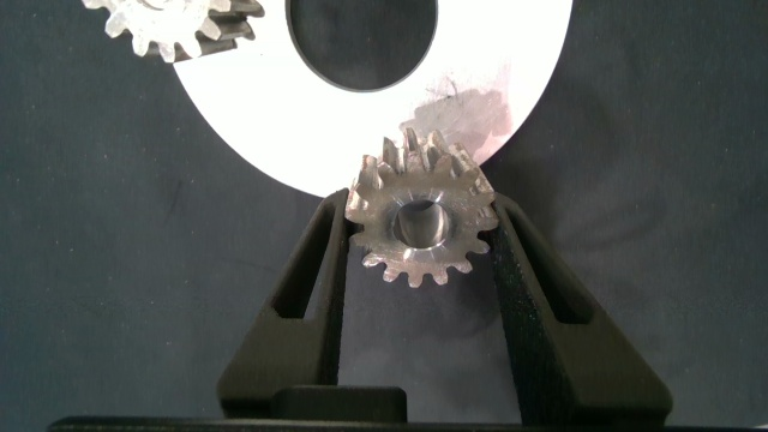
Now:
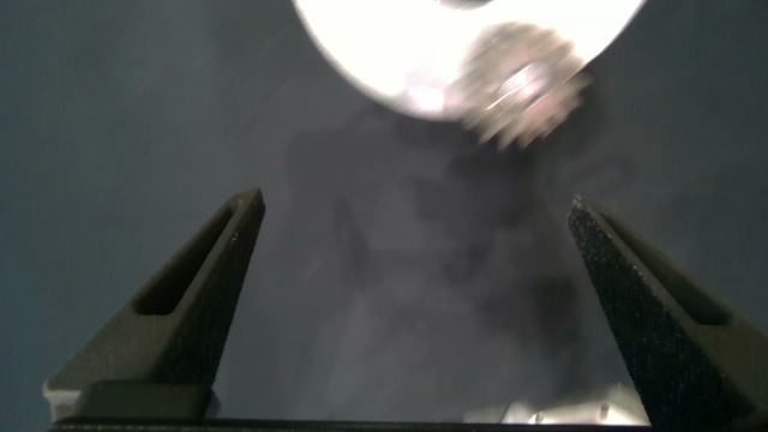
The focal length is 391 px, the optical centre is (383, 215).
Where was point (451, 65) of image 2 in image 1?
[366, 147]
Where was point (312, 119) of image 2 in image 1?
[231, 209]
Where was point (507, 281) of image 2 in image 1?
[470, 355]
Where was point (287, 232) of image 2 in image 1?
[225, 321]
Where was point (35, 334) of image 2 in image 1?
out of view
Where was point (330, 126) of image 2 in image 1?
[251, 214]
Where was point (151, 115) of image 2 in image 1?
[63, 216]
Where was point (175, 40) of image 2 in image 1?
[75, 141]
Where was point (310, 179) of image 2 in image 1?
[239, 268]
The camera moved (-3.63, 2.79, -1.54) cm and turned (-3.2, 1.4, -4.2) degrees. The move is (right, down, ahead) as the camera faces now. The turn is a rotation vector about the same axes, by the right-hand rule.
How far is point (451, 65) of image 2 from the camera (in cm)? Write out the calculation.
Match in image 1: (366, 147)
Lens distortion: small
With the camera's turn undone = (366, 147) rotated by (3.2, -1.4, 4.2) degrees = (362, 123)
Parallax in x = 362 − 451 = -89 px
Pixels from centre = 362 − 383 = -21 px
Depth = (focal length × move right − pixels from centre × move ahead) / parallax = (391 × (-3.63) − (-21) × (-1.54)) / (-89) = (-1419.33 − 32.34) / (-89) = -1451.67 / (-89) = 16.3 cm
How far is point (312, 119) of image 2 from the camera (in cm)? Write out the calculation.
Match in image 1: (231, 209)
Lens distortion: small
With the camera's turn undone = (231, 209) rotated by (3.2, -1.4, 4.2) degrees = (221, 175)
Parallax in x = 221 − 312 = -91 px
Pixels from centre = 221 − 383 = -162 px
Depth = (focal length × move right − pixels from centre × move ahead) / parallax = (391 × (-3.63) − (-162) × (-1.54)) / (-91) = (-1419.33 − 249.48) / (-91) = -1668.81 / (-91) = 18.3 cm
